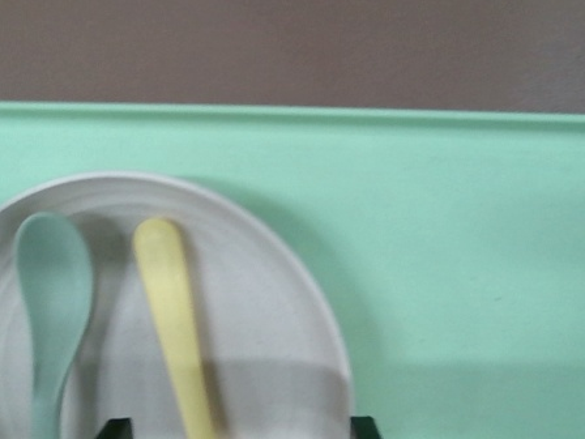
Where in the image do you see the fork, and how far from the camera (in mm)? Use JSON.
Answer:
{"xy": [196, 395], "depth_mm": 225}

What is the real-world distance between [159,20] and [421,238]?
0.155 m

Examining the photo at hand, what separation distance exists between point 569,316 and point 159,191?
18.6 centimetres

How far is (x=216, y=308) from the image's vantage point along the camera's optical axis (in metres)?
0.228

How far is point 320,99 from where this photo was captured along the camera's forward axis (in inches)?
9.08

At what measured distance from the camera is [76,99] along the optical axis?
241mm

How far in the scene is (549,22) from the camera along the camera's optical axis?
0.729 ft

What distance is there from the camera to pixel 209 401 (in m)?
0.229

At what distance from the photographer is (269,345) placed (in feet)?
0.744

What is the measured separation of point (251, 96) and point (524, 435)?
0.195m

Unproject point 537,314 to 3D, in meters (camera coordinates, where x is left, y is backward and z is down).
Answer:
(-0.106, -0.220, 0.041)

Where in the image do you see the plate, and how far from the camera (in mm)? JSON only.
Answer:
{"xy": [272, 331], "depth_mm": 227}

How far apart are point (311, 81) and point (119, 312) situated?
138mm

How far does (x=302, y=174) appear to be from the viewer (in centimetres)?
22.9

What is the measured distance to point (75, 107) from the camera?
23.1 cm

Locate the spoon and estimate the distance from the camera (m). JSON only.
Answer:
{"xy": [52, 315], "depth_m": 0.221}

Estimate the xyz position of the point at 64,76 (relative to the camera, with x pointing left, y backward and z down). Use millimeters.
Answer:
(109, -241, -68)
